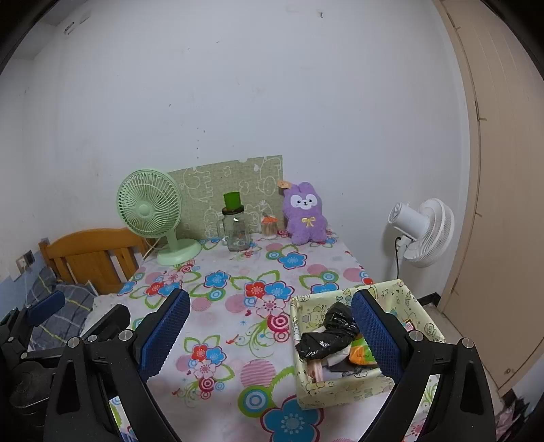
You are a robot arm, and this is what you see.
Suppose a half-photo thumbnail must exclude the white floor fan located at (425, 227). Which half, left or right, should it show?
left
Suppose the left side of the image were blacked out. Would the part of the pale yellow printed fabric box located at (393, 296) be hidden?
no
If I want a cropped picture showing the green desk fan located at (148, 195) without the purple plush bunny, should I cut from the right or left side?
right
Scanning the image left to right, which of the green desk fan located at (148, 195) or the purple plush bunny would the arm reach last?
the purple plush bunny
